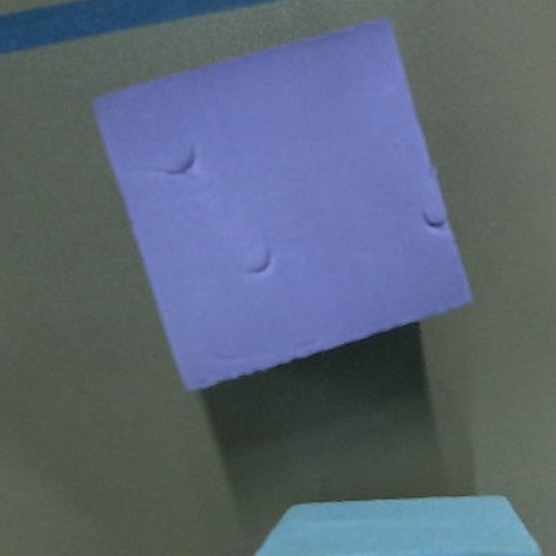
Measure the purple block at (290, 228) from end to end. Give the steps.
Physical span ≈ 5.9 cm
Edges: (240, 59), (326, 349)
Span in the image = √((326 - 240)² + (349 - 59)²) = 302 px
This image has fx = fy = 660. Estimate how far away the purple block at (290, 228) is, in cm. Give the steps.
Depth = focal length × physical span / span in the image = 660 × 5.9 / 302 = 12.9 cm
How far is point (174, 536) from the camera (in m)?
0.191
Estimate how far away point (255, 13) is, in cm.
18.5
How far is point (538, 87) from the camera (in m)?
0.194
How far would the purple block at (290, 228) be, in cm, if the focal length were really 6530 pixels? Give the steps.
Depth = focal length × physical span / span in the image = 6530 × 5.9 / 302 = 127.6 cm
